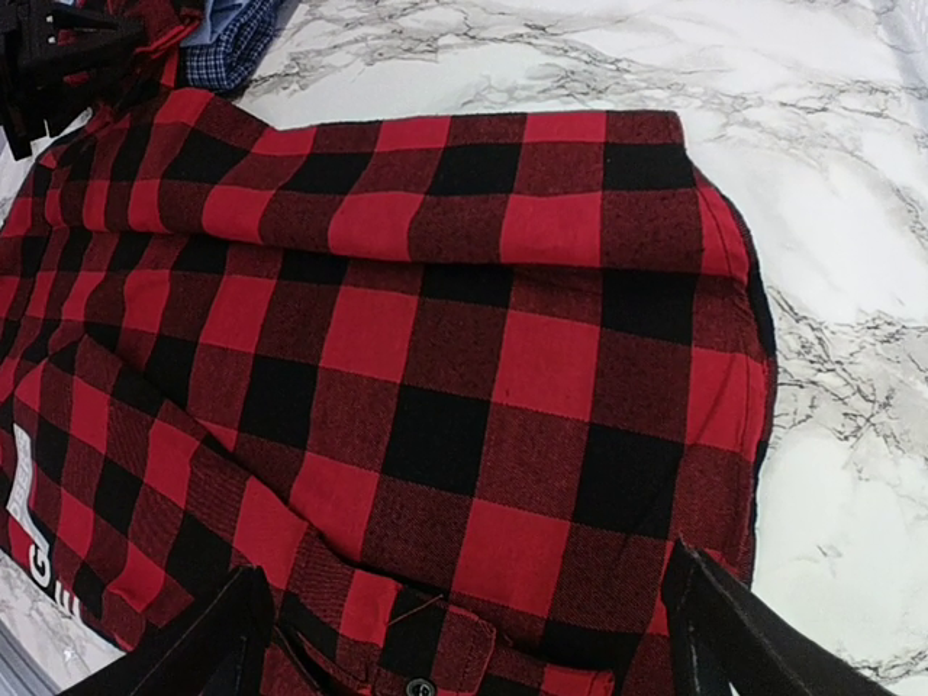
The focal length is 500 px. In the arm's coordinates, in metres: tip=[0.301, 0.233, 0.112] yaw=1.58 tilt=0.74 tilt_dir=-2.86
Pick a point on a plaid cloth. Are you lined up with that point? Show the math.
Plaid cloth: pixel (437, 370)
Spot straight below the gripper: (516, 537)
Offset right in the picture ≈ -0.032 m
Offset up in the picture ≈ 0.069 m
Picture right, in the arm's axes = (cos(yaw), sin(yaw)) = (cos(1.58), sin(1.58)) = (-0.009, 1.000)
Picture up, in the arm's axes = (-sin(yaw), cos(yaw)) = (-1.000, -0.009)
Move = offset right * picture right + offset up * picture up = -0.032 * (-0.009, 1.000) + 0.069 * (-1.000, -0.009) = (-0.069, -0.033) m
Target = tip + move = (0.301, 0.233) + (-0.069, -0.033) = (0.232, 0.200) m
Distance to move = sqrt((-0.069)^2 + (-0.033)^2) = 0.076 m
Lined up (within 0.02 m)? 0.076 >= 0.02, so no
